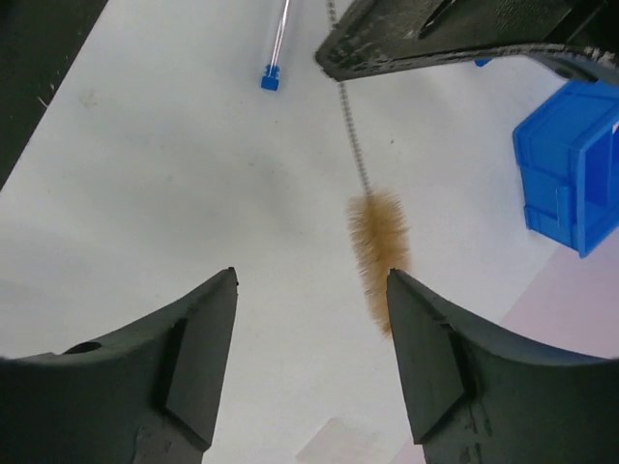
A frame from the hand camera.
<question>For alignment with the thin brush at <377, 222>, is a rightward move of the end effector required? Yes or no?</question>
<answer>Yes</answer>
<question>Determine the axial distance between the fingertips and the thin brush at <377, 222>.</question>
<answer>Approximately 2.7 centimeters</answer>
